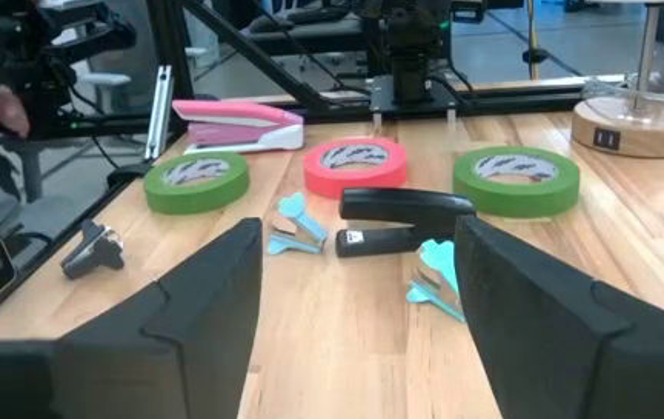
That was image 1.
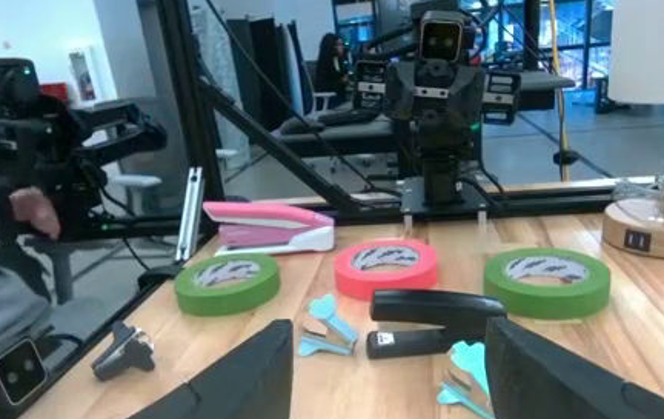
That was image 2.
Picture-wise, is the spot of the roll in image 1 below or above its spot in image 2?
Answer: above
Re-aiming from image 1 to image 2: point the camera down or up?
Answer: up
